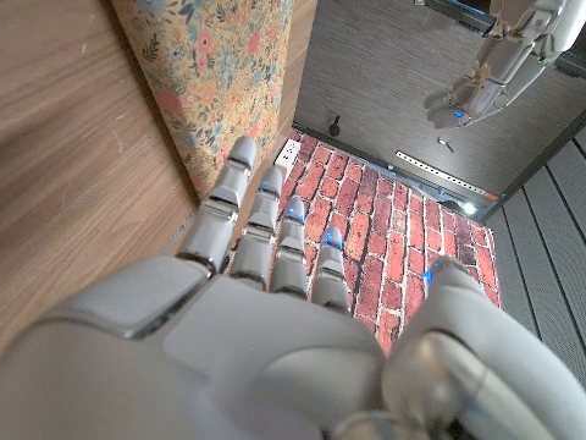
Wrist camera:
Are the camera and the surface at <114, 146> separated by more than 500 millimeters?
Nope.
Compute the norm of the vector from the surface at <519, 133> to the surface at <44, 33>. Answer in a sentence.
The distance from the surface at <519, 133> to the surface at <44, 33> is 2236 millimeters.
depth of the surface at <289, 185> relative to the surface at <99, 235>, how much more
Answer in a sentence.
How much farther the surface at <289, 185> is than the surface at <99, 235> from the camera: 664 millimeters.
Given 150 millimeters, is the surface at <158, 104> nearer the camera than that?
Nope.
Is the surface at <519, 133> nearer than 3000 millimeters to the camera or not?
Yep.
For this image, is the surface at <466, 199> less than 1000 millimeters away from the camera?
Nope.
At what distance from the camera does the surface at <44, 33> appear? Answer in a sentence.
The surface at <44, 33> appears at a camera distance of 167 millimeters.
